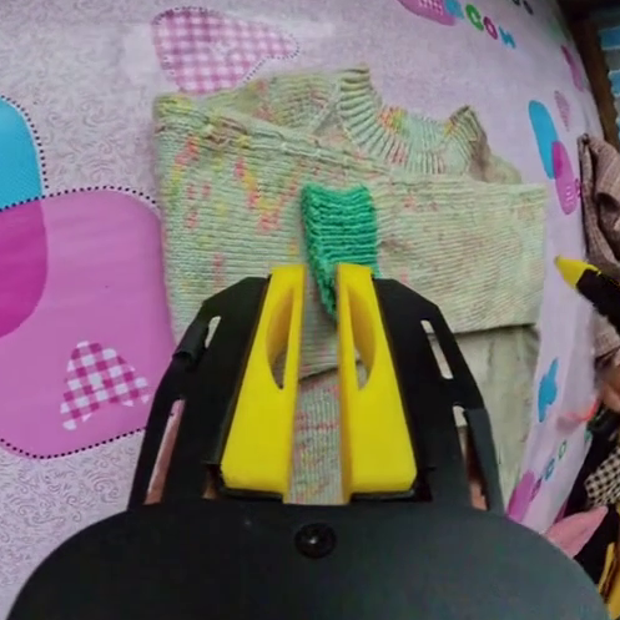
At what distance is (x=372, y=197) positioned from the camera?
197mm

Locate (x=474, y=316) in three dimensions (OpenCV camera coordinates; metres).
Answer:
(0.127, 0.006, 0.255)

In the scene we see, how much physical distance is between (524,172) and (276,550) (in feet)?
1.48

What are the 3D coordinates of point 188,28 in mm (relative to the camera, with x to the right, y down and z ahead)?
(-68, -157, 150)

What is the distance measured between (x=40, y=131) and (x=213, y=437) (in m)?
0.16

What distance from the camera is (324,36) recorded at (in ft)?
0.65

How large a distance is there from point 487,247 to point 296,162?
0.591 ft

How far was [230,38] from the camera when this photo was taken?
0.536 feet

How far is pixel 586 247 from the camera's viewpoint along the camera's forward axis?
19.85 inches

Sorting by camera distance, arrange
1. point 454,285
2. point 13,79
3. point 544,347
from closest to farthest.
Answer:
point 13,79 → point 454,285 → point 544,347

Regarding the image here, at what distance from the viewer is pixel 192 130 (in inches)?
5.39

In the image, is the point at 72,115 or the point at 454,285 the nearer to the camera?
the point at 72,115

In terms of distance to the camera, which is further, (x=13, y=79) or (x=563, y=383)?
(x=563, y=383)

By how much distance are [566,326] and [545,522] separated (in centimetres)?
41.4

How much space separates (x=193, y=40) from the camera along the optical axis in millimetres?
153

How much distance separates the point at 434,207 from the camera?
0.751 ft

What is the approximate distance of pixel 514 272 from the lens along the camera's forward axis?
0.29 m

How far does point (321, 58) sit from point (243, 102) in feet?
0.27

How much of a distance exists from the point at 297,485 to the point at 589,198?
65.1 cm

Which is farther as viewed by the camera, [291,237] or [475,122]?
[475,122]

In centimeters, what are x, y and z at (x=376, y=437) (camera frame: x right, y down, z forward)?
(1.4, 2.7, 7.2)

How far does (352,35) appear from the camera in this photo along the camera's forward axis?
0.21 meters

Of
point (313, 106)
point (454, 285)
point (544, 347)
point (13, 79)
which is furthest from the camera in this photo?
point (544, 347)
